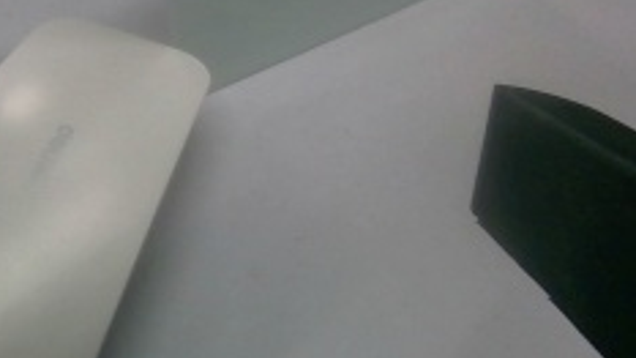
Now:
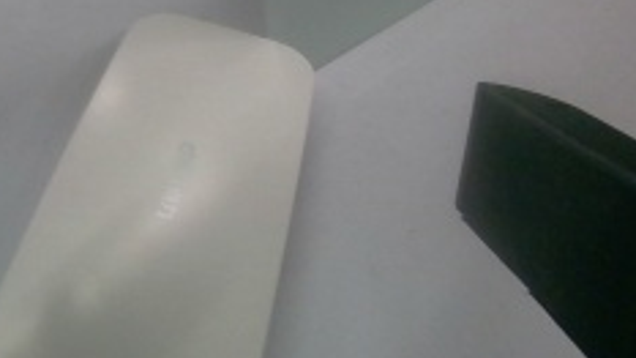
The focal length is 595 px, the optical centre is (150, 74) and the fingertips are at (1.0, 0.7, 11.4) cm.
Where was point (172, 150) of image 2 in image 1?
[51, 134]
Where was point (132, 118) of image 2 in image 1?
[17, 104]
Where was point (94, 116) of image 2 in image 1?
out of view
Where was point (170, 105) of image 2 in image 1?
[58, 95]
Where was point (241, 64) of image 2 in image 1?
[136, 65]
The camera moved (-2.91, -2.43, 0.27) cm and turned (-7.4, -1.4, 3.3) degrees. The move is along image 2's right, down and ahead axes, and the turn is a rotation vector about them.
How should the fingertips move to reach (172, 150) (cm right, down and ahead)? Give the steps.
Same point in image 1: (51, 134)
Lens distortion: small
With the camera's turn undone = (51, 134) rotated by (7.4, 1.4, -3.3) degrees = (68, 62)
Parallax in x = 68 − 172 = -104 px
Pixels from centre = 68 − 150 = -82 px
Depth = (focal length × move right − pixels from centre × move ahead) / parallax = (595 × (-2.91) − (-82) × 0.27) / (-104) = (-1731.45 − (-22.14)) / (-104) = -1709.31 / (-104) = 16.4 cm
Right of the camera = (x − centre x) × depth / focal length = (172 − 150) × 16.4 / 595 = 0.6 cm
Down from the camera = (y − centre y) × depth / focal length = (150 − 74) × 16.4 / 595 = 2.1 cm
From the fingertips = (right, down, depth) − fingertips = (0.6, 2.1, 16.4) − (1.0, 0.7, 11.4) = (-0.4, 1.4, 5.0) cm
Between the fingers? no
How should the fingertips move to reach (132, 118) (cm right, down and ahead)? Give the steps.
Same point in image 1: (17, 104)
Lens distortion: small
With the camera's turn undone = (17, 104) rotated by (7.4, 1.4, -3.3) degrees = (32, 34)
Parallax in x = 32 − 132 = -100 px
Pixels from centre = 32 − 150 = -118 px
Depth = (focal length × move right − pixels from centre × move ahead) / parallax = (595 × (-2.91) − (-118) × 0.27) / (-100) = (-1731.45 − (-31.86)) / (-100) = -1699.59 / (-100) = 17.0 cm
Right of the camera = (x − centre x) × depth / focal length = (132 − 150) × 17.0 / 595 = -0.5 cm
Down from the camera = (y − centre y) × depth / focal length = (118 − 74) × 17.0 / 595 = 1.3 cm
From the fingertips = (right, down, depth) − fingertips = (-0.5, 1.3, 17.0) − (1.0, 0.7, 11.4) = (-1.5, 0.6, 5.6) cm
Between the fingers? no
